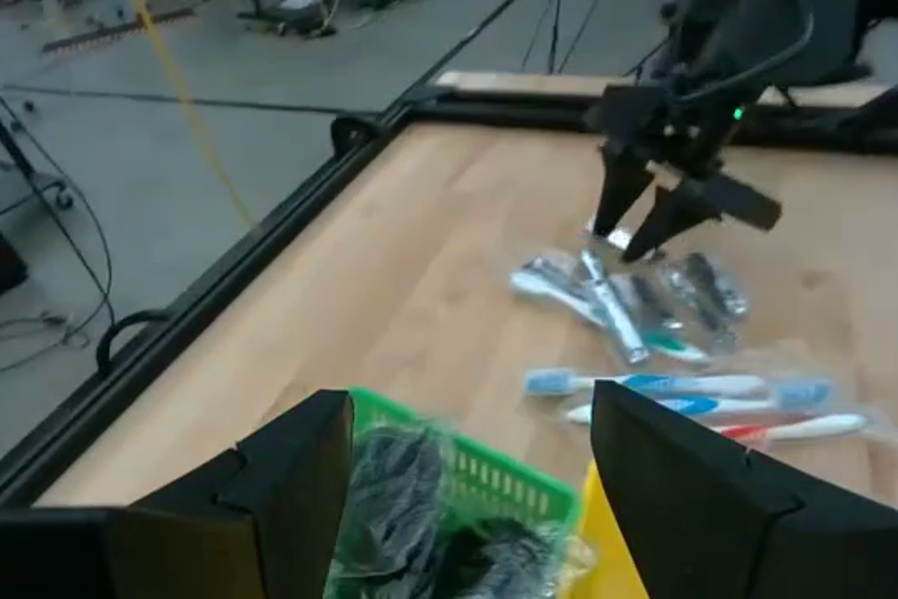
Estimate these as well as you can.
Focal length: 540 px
How would you describe where the green tray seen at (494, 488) is, relative to the fingers, on all three gripper axes? Use centimetres. Roughly is fine. right: 3cm, then down: 14cm, then forward: 14cm
